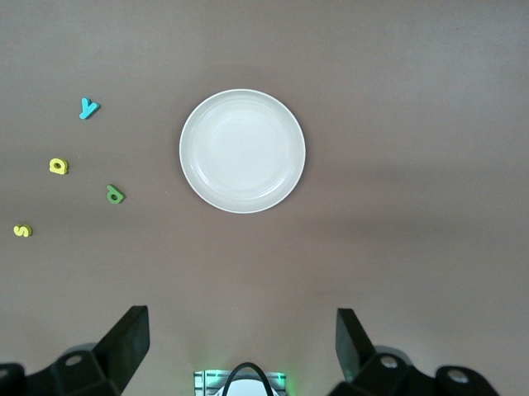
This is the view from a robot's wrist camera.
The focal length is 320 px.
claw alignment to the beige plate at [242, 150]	2 centimeters to the left and 10 centimeters up
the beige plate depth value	52 centimeters
